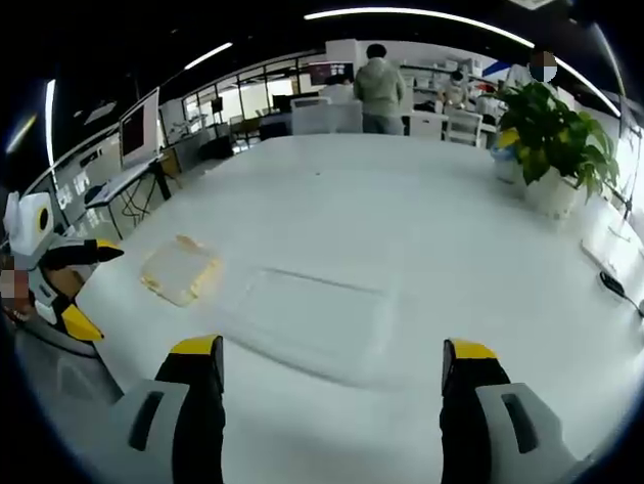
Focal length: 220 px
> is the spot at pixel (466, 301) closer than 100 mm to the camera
No
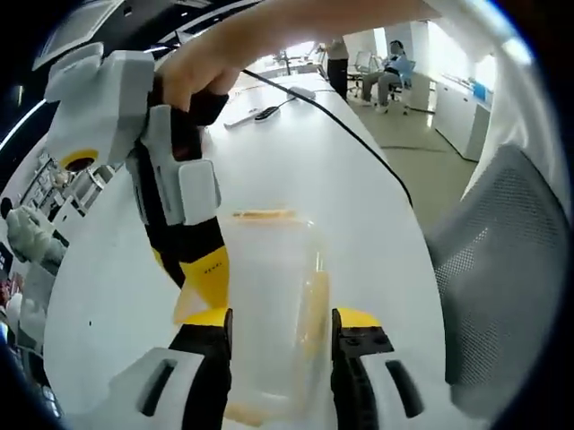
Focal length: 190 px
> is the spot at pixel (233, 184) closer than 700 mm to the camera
Yes
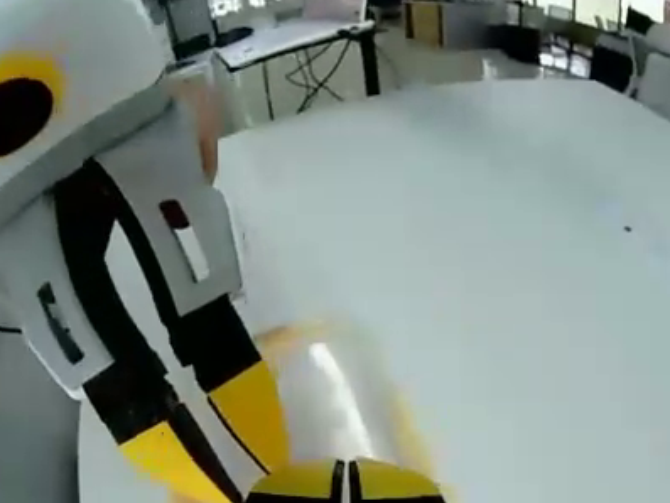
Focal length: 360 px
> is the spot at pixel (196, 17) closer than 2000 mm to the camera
No
